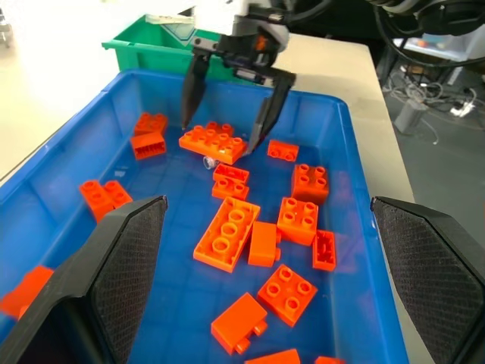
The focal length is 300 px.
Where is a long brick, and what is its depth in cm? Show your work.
Position in the image: (213, 143)
Edges: (185, 133), (243, 154)
Size in pixels = √((243 − 185)² + (154 − 133)²) = 62 px
Real size ≈ 6.1 cm
Depth = focal length × real size / size in pixels = 300 × 6.1 / 62 = 29.5 cm
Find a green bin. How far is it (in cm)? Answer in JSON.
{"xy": [137, 53], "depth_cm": 31.9}
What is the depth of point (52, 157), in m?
0.207
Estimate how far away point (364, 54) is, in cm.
60.3
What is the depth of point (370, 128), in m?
0.391
